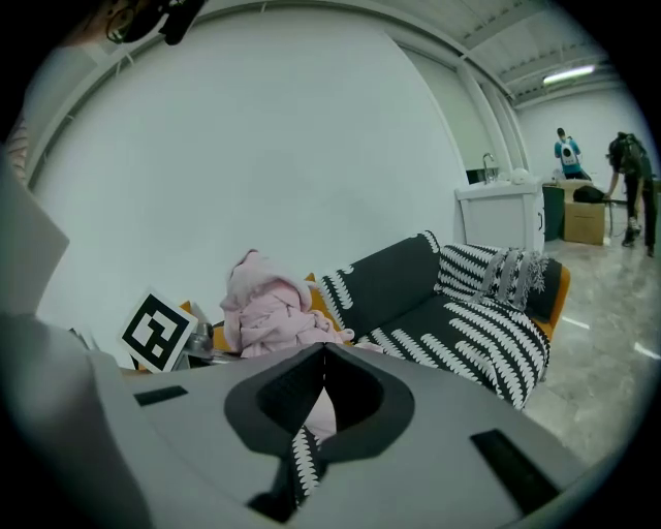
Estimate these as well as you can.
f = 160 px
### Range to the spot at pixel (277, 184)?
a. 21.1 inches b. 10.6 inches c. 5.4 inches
a.

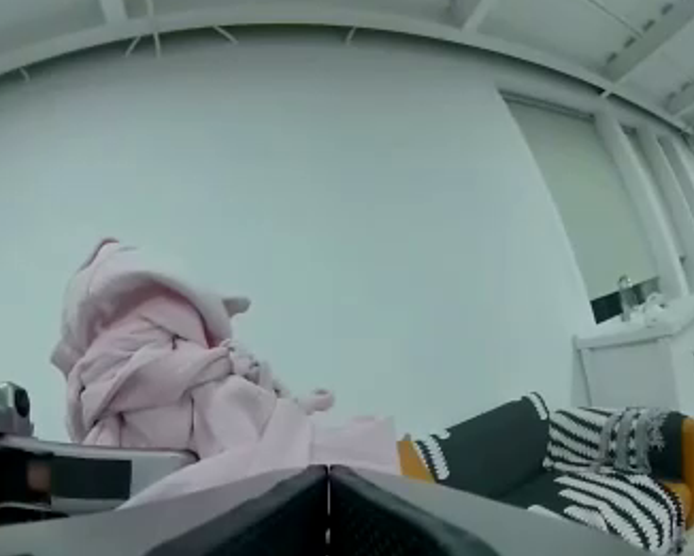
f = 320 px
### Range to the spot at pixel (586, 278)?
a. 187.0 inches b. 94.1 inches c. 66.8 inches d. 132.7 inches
c.

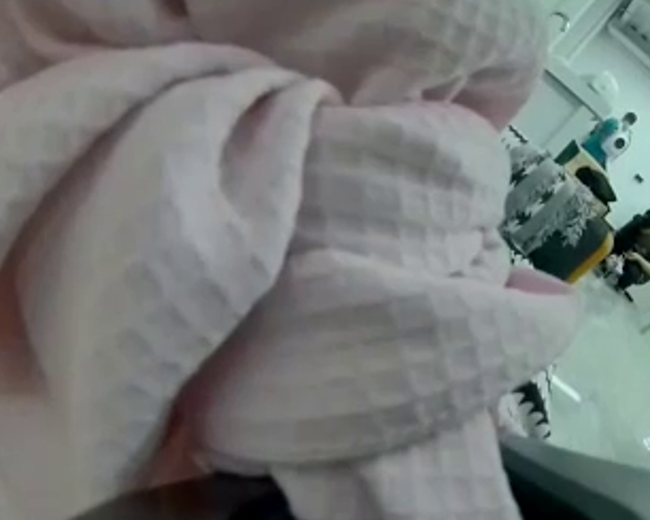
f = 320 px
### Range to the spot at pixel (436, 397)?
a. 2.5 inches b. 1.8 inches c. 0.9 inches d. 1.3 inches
a.

